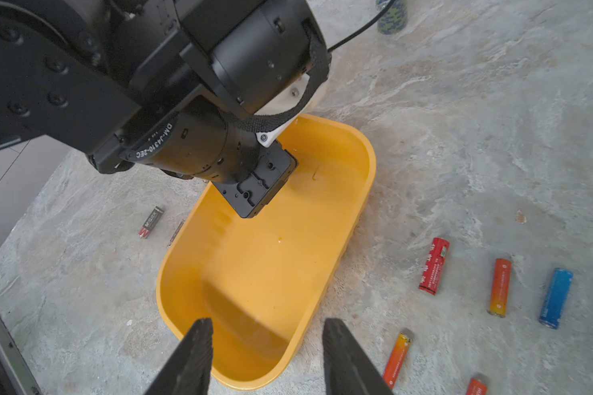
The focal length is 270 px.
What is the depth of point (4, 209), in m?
0.610
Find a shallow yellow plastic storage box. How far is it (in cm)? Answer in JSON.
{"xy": [247, 274], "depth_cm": 32.3}
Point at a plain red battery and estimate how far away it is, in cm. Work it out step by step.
Location: (440, 247)
Edge pixels: (426, 292), (442, 239)
Span in the image = sqrt((442 - 426)^2 + (292 - 239)^2) = 55 px
Real span: about 4.7 cm
Distance from the camera = focal length * real span / span in the image = 270 * 4.7 / 55 = 23.1 cm
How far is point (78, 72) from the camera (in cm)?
11.4
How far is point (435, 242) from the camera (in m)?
0.252
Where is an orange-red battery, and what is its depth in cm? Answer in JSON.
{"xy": [499, 296], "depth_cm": 22.0}
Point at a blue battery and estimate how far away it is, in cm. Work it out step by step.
Location: (549, 317)
Edge pixels: (547, 326), (565, 269)
Span in the image = sqrt((565 - 547)^2 + (326 - 269)^2) = 60 px
Real span: about 4.4 cm
Distance from the camera = focal length * real span / span in the image = 270 * 4.4 / 60 = 19.8 cm
